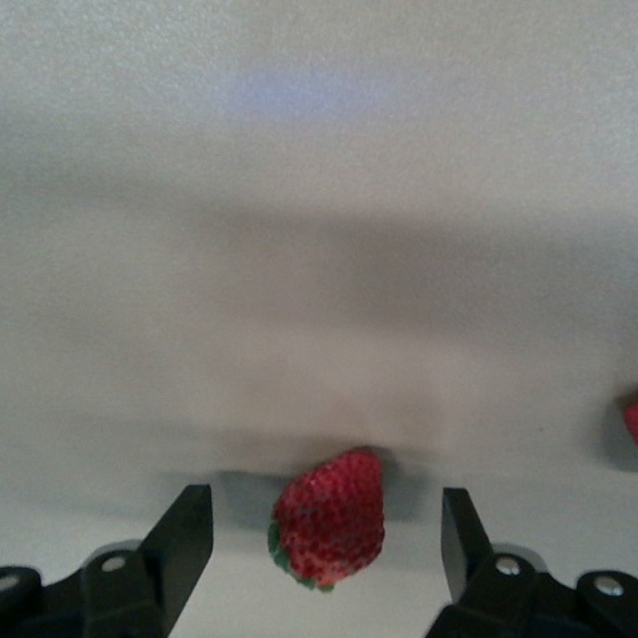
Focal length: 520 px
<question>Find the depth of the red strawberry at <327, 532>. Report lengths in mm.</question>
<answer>Approx. 133 millimeters</answer>
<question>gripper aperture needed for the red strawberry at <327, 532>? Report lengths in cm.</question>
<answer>Approx. 3.4 centimeters</answer>
